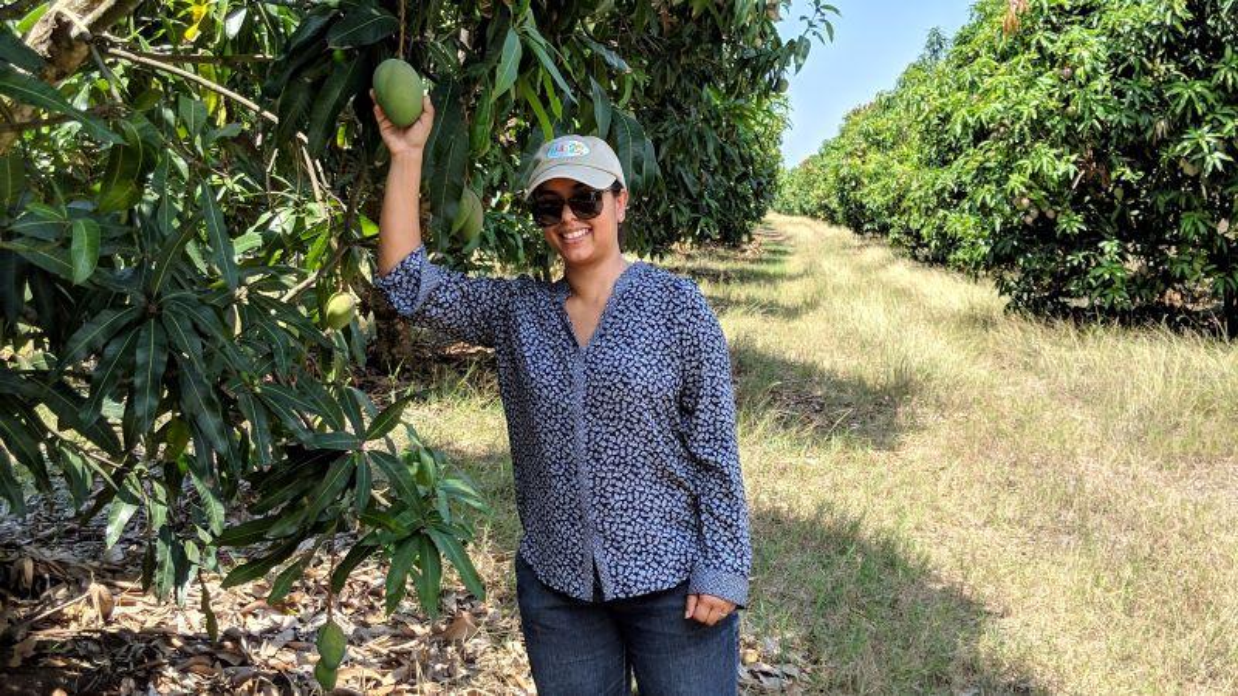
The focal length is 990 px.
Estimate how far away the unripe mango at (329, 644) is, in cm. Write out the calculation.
Edges: (333, 620), (328, 667)
Physical size ≈ 8.7 cm
Size in the image = √((333 - 328)² + (667 - 620)²) = 47 px
Depth = focal length × physical size / size in the image = 990 × 8.7 / 47 = 183.3 cm
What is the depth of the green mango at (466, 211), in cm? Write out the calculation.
Edges: (473, 191), (462, 241)
Physical size ≈ 9.5 cm
Size in the image = √((473 - 462)² + (241 - 191)²) = 51 px
Depth = focal length × physical size / size in the image = 990 × 9.5 / 51 = 184.4 cm
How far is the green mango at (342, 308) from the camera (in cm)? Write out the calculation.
Edges: (340, 291), (340, 329)
Physical size ≈ 7.5 cm
Size in the image = 329 - 291 = 38 px
Depth = focal length × physical size / size in the image = 990 × 7.5 / 38 = 195.4 cm
